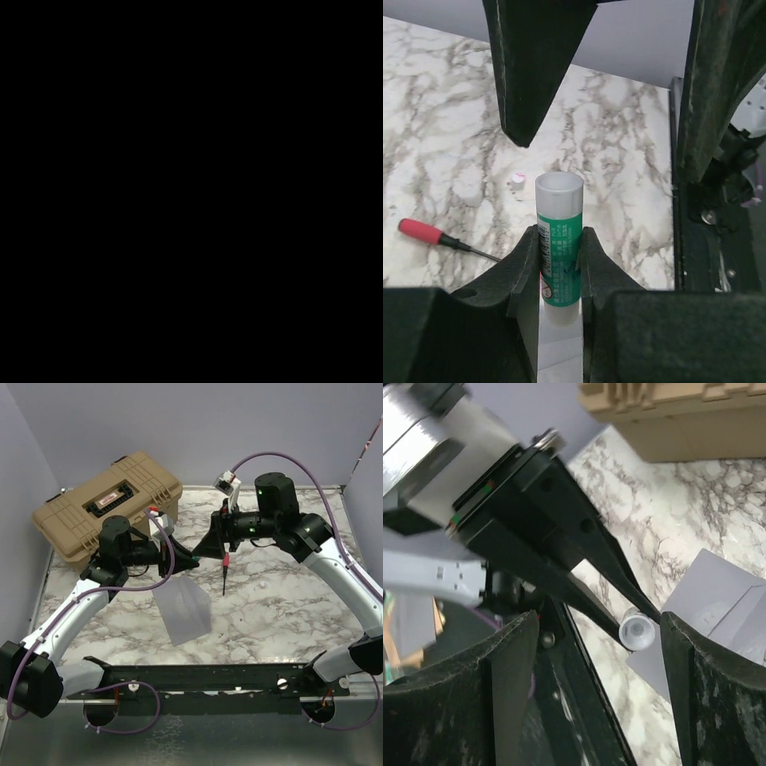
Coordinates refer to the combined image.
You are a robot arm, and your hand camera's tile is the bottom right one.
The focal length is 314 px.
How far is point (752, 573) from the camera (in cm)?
44.4
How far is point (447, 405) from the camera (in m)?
0.116
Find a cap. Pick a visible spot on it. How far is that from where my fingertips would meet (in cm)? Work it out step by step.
Where the fingertips would meet: at (598, 617), depth ≈ 14.9 cm
Cap: at (638, 630), depth ≈ 17.1 cm
Ahead = object depth − fingertip depth = 17.1 − 14.9 = 2.2 cm
Right of the fingertips ≈ 2.1 cm
Down from the fingertips ≈ 1.0 cm
Total distance = √(ahead² + right² + down²) = √(2.2² + 2.1² + 1.0²) = 3.2 cm
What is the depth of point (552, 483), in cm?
15.5
